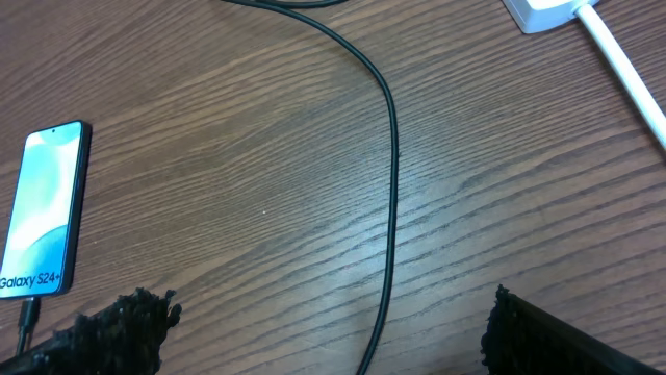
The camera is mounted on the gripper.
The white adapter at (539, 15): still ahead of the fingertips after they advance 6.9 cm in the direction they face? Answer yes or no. yes
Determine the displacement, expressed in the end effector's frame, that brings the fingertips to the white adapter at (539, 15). right: 5.2 in, up: 3.2 in, forward: 6.6 in
